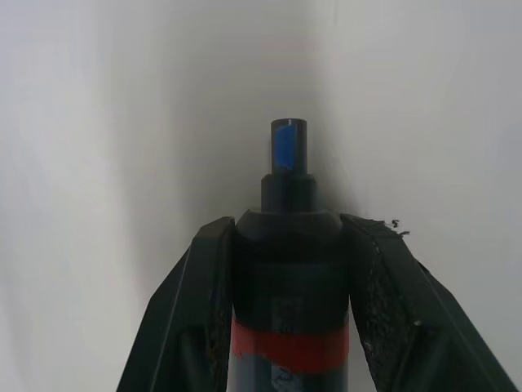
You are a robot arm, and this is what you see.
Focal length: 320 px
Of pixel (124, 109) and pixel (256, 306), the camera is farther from pixel (124, 109).
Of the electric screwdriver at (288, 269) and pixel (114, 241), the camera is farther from pixel (114, 241).
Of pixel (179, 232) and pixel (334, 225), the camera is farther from pixel (179, 232).
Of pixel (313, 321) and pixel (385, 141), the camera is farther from pixel (385, 141).
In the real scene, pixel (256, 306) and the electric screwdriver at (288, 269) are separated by 1.3 centimetres, point to point.
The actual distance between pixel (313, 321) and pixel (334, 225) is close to 2.6 centimetres.
